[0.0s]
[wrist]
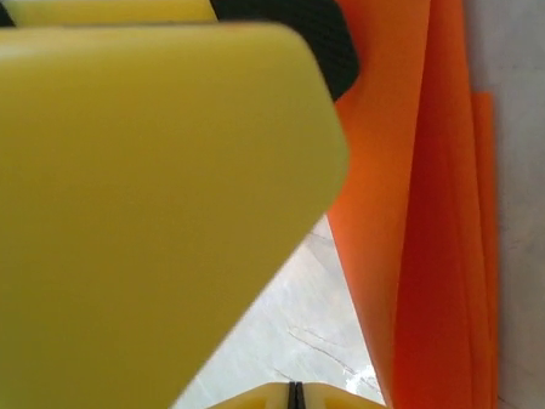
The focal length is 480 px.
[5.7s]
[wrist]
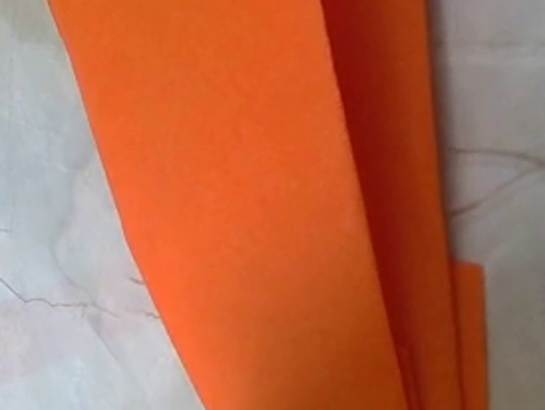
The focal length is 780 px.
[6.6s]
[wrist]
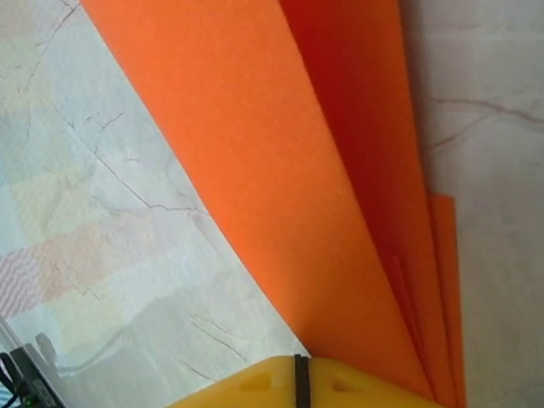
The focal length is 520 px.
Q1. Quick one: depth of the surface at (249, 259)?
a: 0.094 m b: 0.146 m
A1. a

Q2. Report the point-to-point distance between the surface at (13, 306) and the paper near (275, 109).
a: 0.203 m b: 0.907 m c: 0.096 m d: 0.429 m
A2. d

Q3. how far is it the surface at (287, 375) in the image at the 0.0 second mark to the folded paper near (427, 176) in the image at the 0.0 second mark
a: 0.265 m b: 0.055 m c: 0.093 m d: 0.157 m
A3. c

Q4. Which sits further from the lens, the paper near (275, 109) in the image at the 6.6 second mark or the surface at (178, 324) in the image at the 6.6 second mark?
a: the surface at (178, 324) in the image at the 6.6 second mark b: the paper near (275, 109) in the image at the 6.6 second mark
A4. a

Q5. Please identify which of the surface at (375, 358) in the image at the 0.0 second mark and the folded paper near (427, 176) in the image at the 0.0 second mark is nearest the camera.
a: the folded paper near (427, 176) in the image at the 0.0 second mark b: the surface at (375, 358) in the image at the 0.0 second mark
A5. a

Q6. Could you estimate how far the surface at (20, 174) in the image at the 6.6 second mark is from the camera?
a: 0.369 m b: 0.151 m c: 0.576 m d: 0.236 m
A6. d

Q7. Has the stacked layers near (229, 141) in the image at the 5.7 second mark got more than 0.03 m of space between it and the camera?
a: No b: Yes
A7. b

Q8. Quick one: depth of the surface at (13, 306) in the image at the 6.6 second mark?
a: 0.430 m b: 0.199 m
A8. a

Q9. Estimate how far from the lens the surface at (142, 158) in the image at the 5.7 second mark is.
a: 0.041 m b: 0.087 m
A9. b

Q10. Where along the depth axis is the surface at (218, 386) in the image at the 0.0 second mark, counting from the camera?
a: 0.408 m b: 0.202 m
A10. b

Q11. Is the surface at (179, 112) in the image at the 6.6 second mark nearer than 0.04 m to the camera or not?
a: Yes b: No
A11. b

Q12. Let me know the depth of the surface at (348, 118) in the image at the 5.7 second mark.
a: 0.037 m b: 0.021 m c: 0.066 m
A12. c

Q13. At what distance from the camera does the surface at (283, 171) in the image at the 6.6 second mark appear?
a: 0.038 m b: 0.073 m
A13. b

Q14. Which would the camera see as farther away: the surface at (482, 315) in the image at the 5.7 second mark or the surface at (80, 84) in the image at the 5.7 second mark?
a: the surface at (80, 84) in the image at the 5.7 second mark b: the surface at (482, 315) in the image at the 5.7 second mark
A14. a

